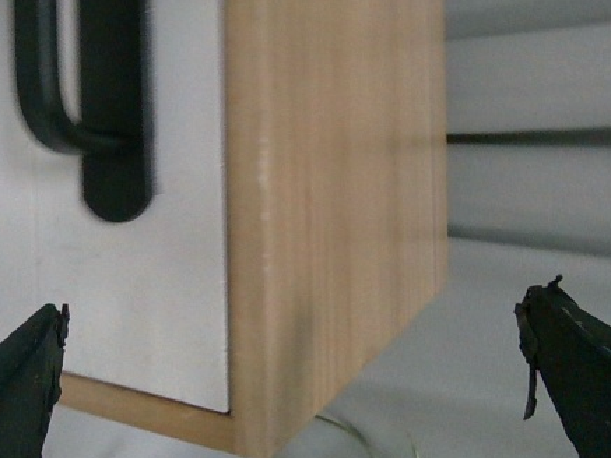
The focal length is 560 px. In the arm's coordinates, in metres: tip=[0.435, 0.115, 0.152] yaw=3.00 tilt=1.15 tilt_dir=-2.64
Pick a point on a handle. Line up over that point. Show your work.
Handle: at (112, 23)
Spot straight below the gripper: (163, 296)
Offset right in the image ≈ 0.028 m (measured parallel to the ground, though from here the point appears left of the landing spot)
Offset up in the image ≈ 0.072 m
Image right, in the arm's axes = (cos(yaw), sin(yaw)) = (cos(3.00), sin(3.00)) = (-0.990, 0.141)
Image up, in the arm's axes = (-sin(yaw), cos(yaw)) = (-0.141, -0.990)
Move = offset right × image right + offset up × image up = 0.028 × (-0.990, 0.141) + 0.072 × (-0.141, -0.990) = (-0.038, -0.067) m
Goal = tip + move = (0.435, 0.115) + (-0.038, -0.067) = (0.397, 0.048) m
Length of the move = √((-0.038)² + (-0.067)²) = 0.077 m
Lined up before the move (within 0.02 m)? 0.077 ≥ 0.02, so no
